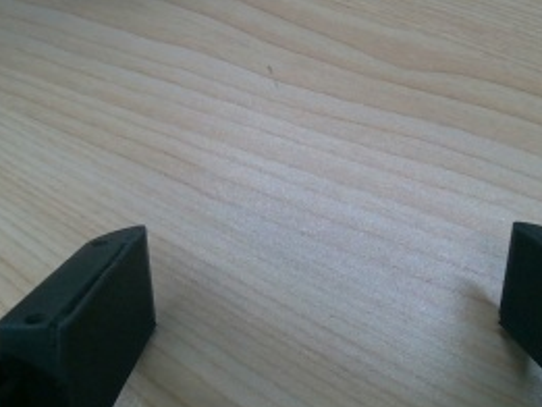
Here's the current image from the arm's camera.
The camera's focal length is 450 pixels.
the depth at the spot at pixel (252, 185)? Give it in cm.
The camera is 12.1cm from the spot at pixel (252, 185).
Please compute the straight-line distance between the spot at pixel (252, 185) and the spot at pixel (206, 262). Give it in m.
Estimated: 0.024m.
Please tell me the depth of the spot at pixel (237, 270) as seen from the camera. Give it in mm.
Maybe 109mm.
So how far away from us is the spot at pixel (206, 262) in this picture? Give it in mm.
It's roughly 111mm from the lens.
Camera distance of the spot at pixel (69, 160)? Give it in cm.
12.7cm.
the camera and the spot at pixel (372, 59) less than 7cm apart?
Nope.
